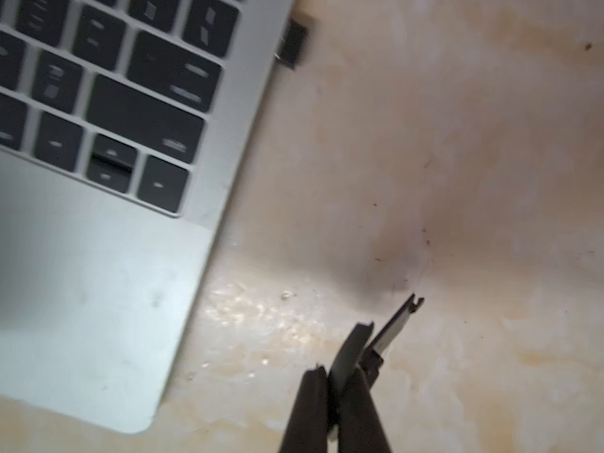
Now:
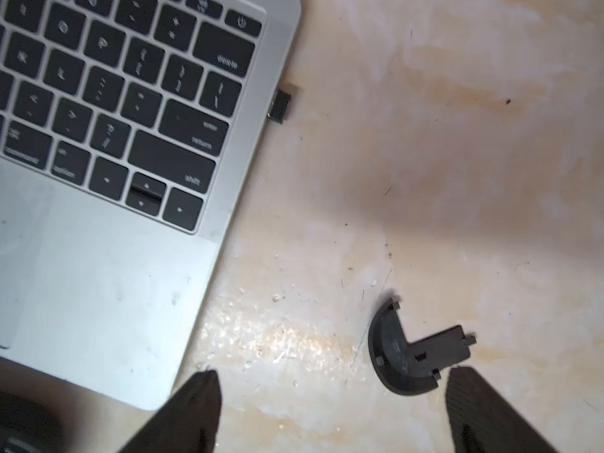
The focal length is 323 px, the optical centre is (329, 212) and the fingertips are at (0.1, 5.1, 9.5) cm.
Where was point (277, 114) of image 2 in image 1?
[288, 55]
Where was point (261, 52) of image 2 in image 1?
out of view
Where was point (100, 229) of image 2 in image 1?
[50, 210]
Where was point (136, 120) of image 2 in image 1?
[91, 60]
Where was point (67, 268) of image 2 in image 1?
[10, 261]
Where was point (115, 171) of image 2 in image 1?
[66, 131]
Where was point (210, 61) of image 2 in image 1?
out of view
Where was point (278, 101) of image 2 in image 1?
[290, 37]
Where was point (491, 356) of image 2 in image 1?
[540, 359]
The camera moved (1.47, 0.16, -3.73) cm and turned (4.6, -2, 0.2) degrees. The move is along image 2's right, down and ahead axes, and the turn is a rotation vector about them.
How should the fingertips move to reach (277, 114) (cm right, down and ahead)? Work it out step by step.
Match in image 1: (288, 55)
Lens distortion: small
With the camera's turn undone = (288, 55) rotated by (-4.6, 2, -0.2) degrees = (300, 87)
Disparity in y = 87 - 114 = -27 px
Pixels from centre = 87 - 212 = -125 px
Depth = (focal length * move down - pixels from centre * move ahead) / disparity = (323 * 0.16 - (-125) * (-3.73)) / (-27) = (51.68 - 466.25) / (-27) = -414.57 / (-27) = 15.4 cm
Right of the camera ~ -2.5 cm
Down from the camera ~ -4.3 cm
Offset = (right, down, depth) - fingertips = (-2.5, -4.3, 15.4) - (0.1, 5.1, 9.5) = (-2.6, -9.4, 5.9) cm
Between the fingers? no
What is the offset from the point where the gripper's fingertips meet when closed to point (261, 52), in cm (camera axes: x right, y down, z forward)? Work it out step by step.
Match in image 1: out of view, so can't triangulate
Depth by eye ~ 15.1 cm
Right of the camera ~ -3.2 cm
Down from the camera ~ -7.0 cm
Offset = (right, down, depth) - fingertips = (-3.2, -7.0, 15.1) - (0.1, 5.1, 9.5) = (-3.3, -12.1, 5.6) cm
Between the fingers? no
